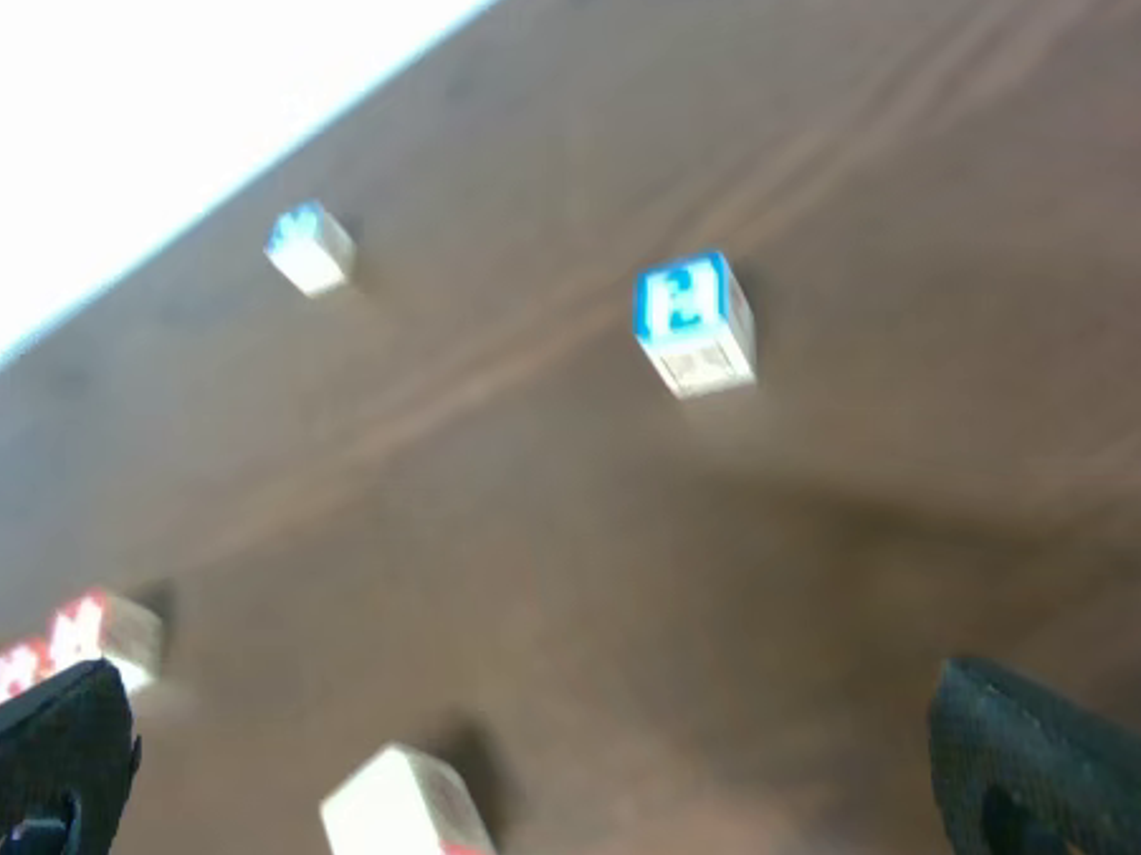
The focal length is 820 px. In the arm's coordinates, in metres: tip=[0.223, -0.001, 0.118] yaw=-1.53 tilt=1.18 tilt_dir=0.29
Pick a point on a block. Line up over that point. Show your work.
Block: pixel (691, 309)
Where the gripper would land: below the picture
Gap right in the picture ~ 0.004 m
Gap up in the picture ~ 0.156 m
Picture right, in the arm's axes = (cos(yaw), sin(yaw)) = (cos(-1.53), sin(-1.53)) = (0.041, -0.999)
Picture up, in the arm's axes = (-sin(yaw), cos(yaw)) = (0.999, 0.041)
Move = gap right * picture right + gap up * picture up = 0.004 * (0.041, -0.999) + 0.156 * (0.999, 0.041) = (0.156, 0.002) m
New position = tip + move = (0.223, -0.001) + (0.156, 0.002) = (0.379, 0.001) m
Distance to move = sqrt(0.156**2 + 0.002**2) = 0.156 m
Lined up already (within 0.02 m)? 0.156 >= 0.02, so no
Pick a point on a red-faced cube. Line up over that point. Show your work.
Red-faced cube: pixel (107, 628)
Where the gripper would land: below the picture
Gap right in the picture ~ -0.257 m
Gap up in the picture ~ 0.111 m
Picture right, in the arm's axes = (cos(yaw), sin(yaw)) = (cos(-1.53), sin(-1.53)) = (0.041, -0.999)
Picture up, in the arm's axes = (-sin(yaw), cos(yaw)) = (0.999, 0.041)
Move = gap right * picture right + gap up * picture up = -0.257 * (0.041, -0.999) + 0.111 * (0.999, 0.041) = (0.100, 0.261) m
New position = tip + move = (0.223, -0.001) + (0.100, 0.261) = (0.323, 0.260) m
Distance to move = sqrt(0.100**2 + 0.261**2) = 0.280 m
Lined up already (within 0.02 m)? 0.280 >= 0.02, so no
